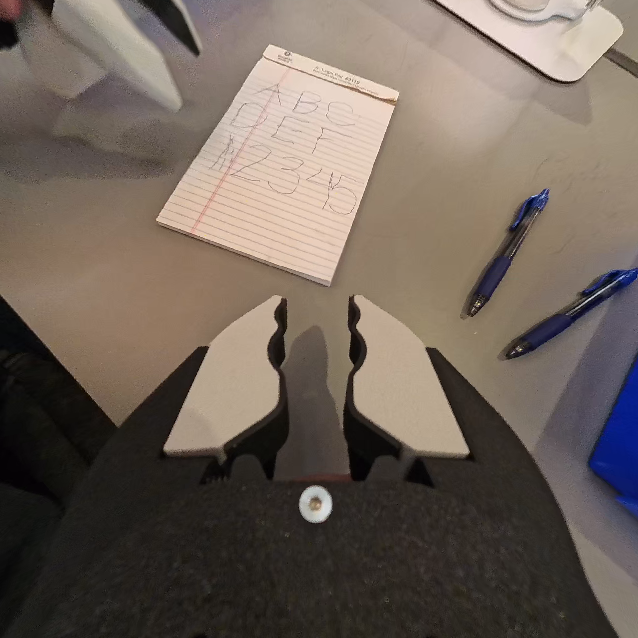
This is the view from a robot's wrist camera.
Which one's further back, the spot at (260, 125) or the white mat @ (538, 45)? the white mat @ (538, 45)
Please compare the white lined notepad @ (276, 165) and the spot at (105, 44) and say which is nearer to the camera. the spot at (105, 44)
Tell me which of the spot at (29, 279) and the spot at (588, 166) is more distant from the lens. the spot at (588, 166)
Depth estimate for the spot at (391, 270), please. Measure in millimeters. 195 mm
Guess how far the spot at (369, 235) is from the lens. Measure in millimeters. 202 mm
